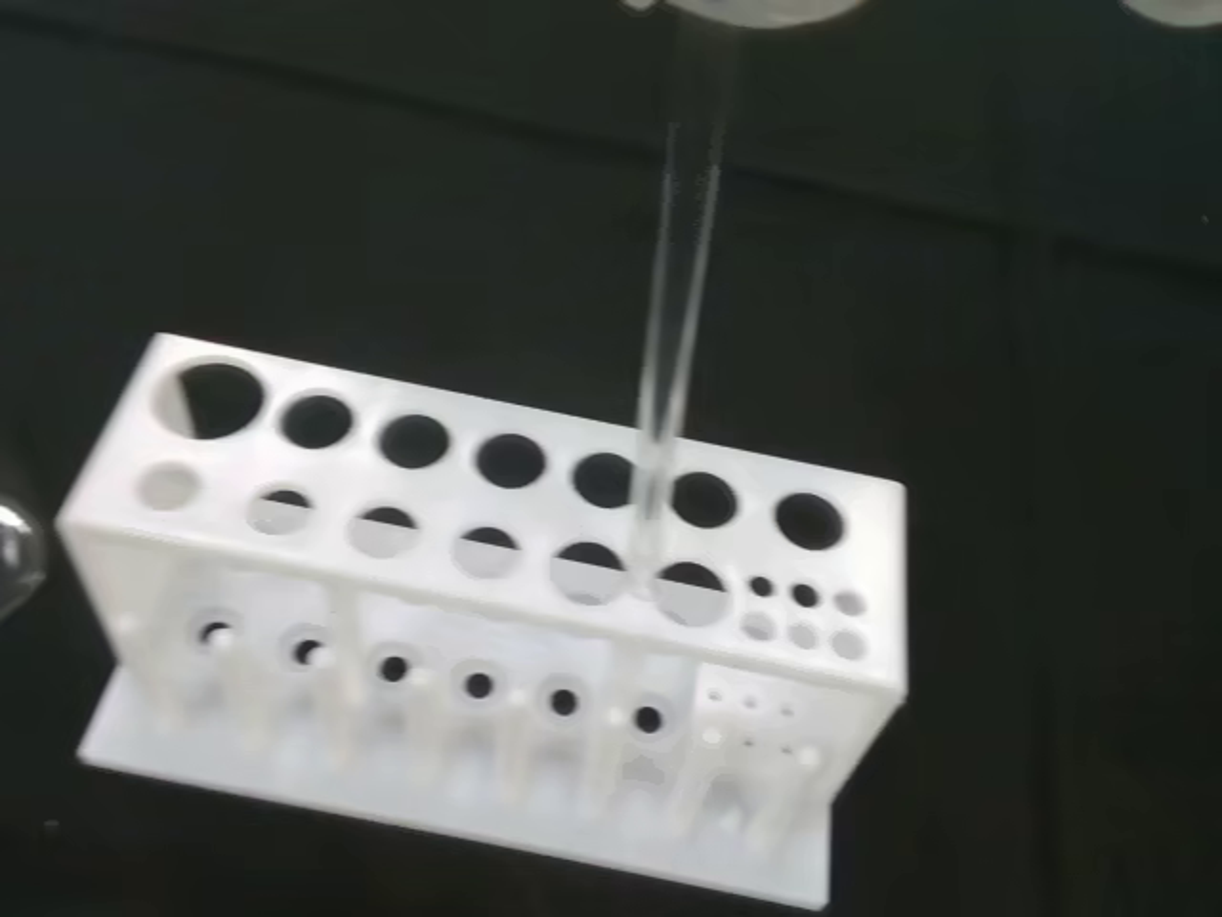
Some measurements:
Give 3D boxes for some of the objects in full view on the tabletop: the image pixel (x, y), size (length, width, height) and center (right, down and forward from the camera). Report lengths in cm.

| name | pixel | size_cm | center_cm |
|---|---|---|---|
| white test tube rack | [354, 595] | [22.5, 10.3, 8.9] | [-3.5, 4.9, 35.3] |

